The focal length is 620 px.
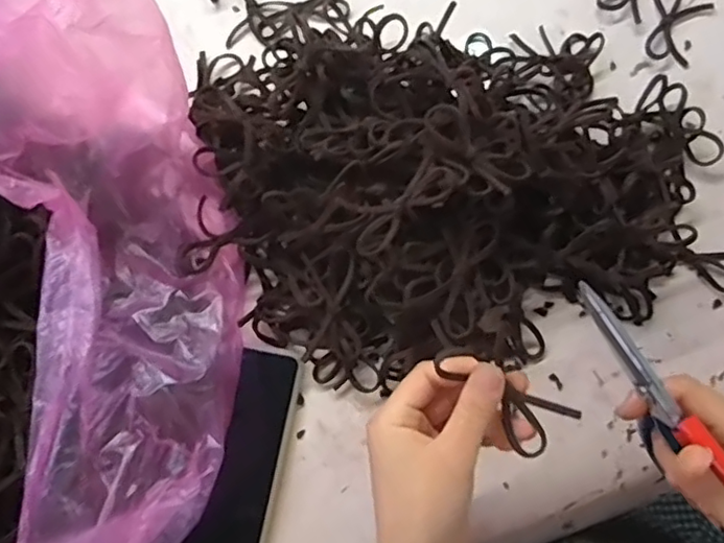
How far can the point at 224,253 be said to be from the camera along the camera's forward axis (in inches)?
16.53

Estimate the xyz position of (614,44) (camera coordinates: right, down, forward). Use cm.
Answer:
(19.0, -17.1, 45.7)

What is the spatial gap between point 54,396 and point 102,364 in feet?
0.11

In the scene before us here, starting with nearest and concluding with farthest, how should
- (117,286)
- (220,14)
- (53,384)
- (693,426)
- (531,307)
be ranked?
1. (693,426)
2. (53,384)
3. (117,286)
4. (531,307)
5. (220,14)

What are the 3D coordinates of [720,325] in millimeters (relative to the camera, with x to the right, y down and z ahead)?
(239, 36, 401)

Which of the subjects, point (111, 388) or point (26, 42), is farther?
point (111, 388)

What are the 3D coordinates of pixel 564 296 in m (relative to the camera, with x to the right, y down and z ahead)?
(0.137, 0.017, 0.414)

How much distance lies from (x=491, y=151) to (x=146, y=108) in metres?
0.20

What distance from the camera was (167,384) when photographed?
342 millimetres

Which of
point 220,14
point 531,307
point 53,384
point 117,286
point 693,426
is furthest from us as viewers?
point 220,14

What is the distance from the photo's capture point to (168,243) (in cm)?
39.6

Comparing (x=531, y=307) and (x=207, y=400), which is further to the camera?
(x=531, y=307)

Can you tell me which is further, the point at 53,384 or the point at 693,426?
the point at 53,384

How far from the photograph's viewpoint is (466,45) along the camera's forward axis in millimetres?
465

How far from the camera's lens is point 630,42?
0.46 m

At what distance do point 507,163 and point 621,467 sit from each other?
0.669 ft

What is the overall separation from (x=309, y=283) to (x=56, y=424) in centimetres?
16.1

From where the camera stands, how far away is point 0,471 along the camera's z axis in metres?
0.35

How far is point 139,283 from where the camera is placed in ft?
1.25

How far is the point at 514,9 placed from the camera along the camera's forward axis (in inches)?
18.53

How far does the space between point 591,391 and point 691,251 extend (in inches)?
4.68

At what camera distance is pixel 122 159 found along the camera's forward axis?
0.38 metres

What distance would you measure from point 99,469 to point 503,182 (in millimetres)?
271
